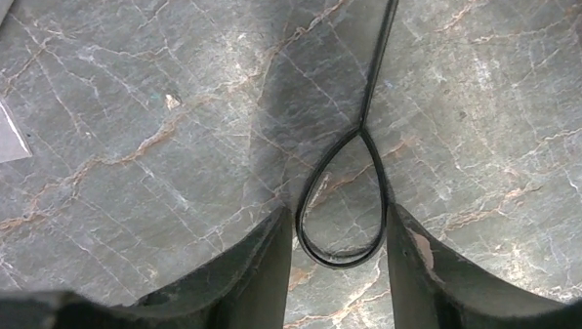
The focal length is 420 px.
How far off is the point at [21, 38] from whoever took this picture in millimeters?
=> 137 millimetres
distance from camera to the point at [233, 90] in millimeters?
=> 136 millimetres
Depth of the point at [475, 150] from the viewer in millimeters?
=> 135 millimetres
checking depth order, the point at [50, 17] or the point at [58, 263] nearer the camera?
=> The point at [50, 17]
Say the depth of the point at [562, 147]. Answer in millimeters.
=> 132 millimetres
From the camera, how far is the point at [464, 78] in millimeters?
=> 126 millimetres
